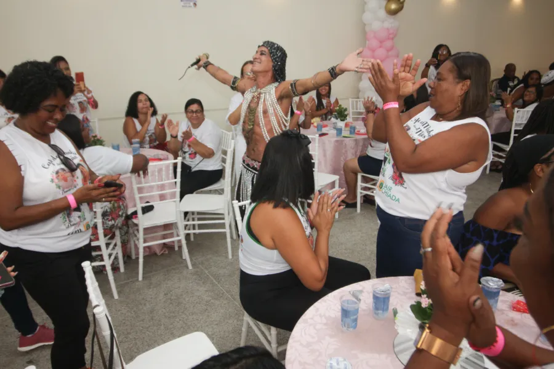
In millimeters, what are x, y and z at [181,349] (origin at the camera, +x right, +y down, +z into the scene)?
(-387, 672, 1477)

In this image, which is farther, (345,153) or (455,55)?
(345,153)

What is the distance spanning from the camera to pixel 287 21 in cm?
598

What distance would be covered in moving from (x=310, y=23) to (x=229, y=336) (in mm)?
5491

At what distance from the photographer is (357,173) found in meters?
4.11

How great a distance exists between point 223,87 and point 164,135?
1792 millimetres

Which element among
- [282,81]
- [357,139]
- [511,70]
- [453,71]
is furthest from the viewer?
[511,70]

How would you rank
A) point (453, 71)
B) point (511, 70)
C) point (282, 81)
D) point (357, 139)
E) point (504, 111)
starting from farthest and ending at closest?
point (511, 70)
point (504, 111)
point (357, 139)
point (282, 81)
point (453, 71)

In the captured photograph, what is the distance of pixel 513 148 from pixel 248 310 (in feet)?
4.62

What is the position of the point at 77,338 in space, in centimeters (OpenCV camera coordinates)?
(-84, 65, 154)

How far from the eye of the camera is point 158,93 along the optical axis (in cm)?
524

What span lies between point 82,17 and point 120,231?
3189 mm

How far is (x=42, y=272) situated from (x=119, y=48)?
165 inches

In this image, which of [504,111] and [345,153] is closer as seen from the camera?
[345,153]

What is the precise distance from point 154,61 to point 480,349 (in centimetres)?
527

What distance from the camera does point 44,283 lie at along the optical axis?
1.48 meters

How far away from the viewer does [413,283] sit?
1.51m

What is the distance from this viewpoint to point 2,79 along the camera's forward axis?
3.62 m

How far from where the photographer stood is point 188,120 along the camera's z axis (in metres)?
3.99

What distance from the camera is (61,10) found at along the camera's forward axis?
4.46 meters

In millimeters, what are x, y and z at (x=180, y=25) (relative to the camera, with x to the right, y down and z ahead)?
(-1366, -2257, 5152)

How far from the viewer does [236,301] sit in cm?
258

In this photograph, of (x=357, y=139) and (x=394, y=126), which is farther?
(x=357, y=139)
